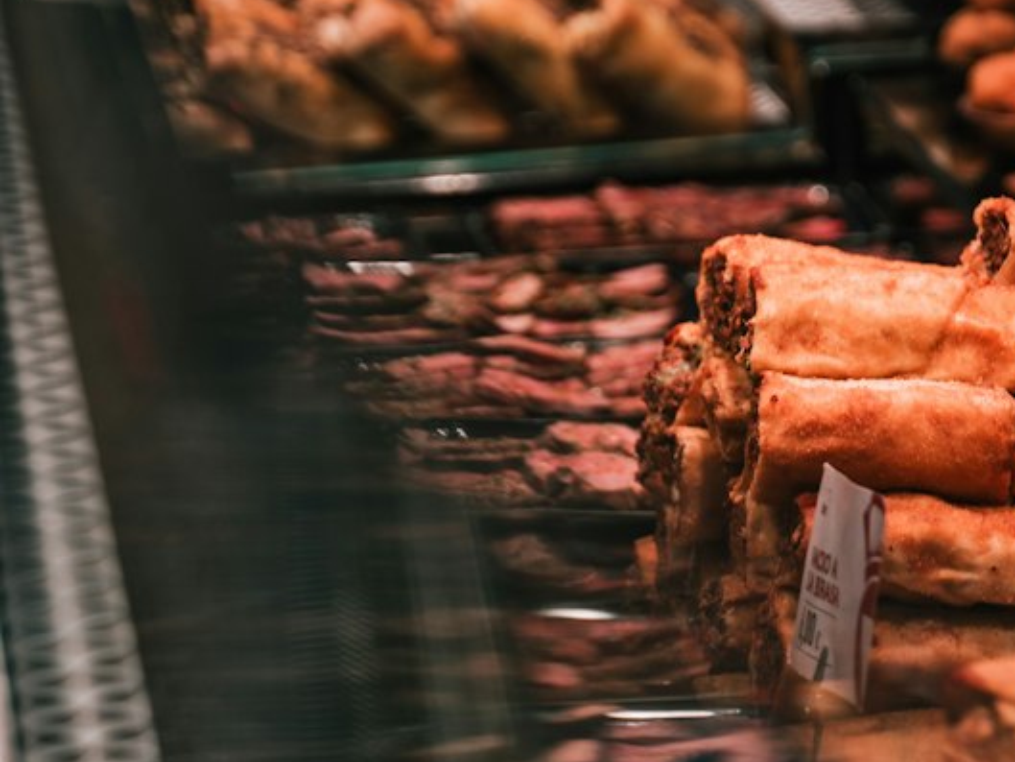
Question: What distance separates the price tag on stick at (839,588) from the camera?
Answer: about 1.42 meters

